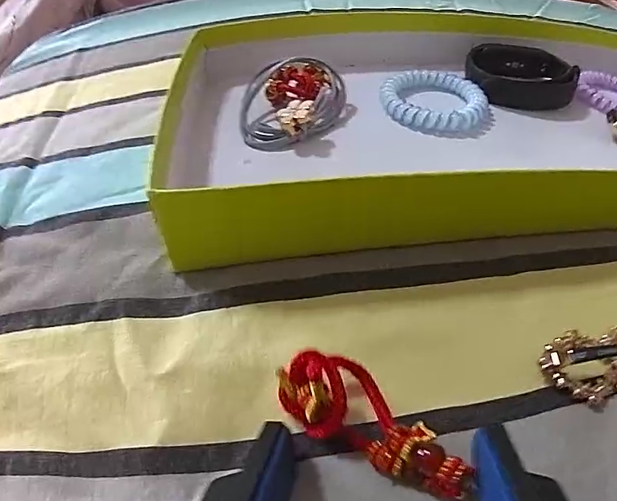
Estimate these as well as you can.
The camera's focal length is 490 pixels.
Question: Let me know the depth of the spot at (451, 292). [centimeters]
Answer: 15.5 centimeters.

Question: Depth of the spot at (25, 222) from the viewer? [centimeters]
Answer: Estimated at 18.9 centimeters.

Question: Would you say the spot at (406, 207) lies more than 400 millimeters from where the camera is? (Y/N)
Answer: N

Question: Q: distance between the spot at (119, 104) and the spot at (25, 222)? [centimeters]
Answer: Close to 9.8 centimeters.

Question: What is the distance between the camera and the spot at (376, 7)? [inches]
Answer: Somewhere near 13.5 inches.

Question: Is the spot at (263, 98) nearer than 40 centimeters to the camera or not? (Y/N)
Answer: Y

